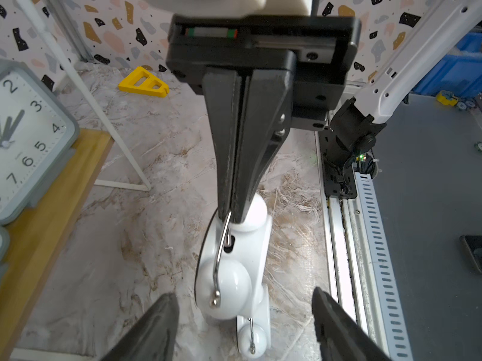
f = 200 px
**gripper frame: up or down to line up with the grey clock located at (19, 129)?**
up

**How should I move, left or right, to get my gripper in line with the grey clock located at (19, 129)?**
left

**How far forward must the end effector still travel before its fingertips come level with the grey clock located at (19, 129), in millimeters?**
roughly 160 mm

